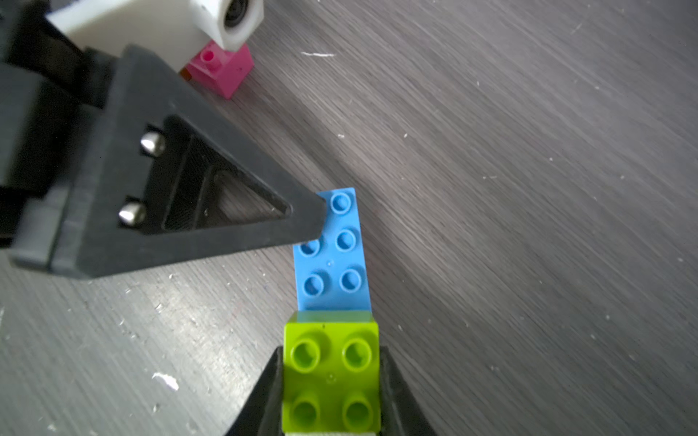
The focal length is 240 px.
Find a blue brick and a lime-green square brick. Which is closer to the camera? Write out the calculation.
Blue brick: pixel (328, 259), depth ≈ 10.4 cm
Lime-green square brick: pixel (331, 341), depth ≈ 8.1 cm
Depths: 8.1 < 10.4
Answer: lime-green square brick
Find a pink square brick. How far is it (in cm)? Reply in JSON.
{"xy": [219, 68], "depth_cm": 14.9}
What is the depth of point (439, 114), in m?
0.162
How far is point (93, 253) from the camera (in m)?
0.068
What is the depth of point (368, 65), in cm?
17.0
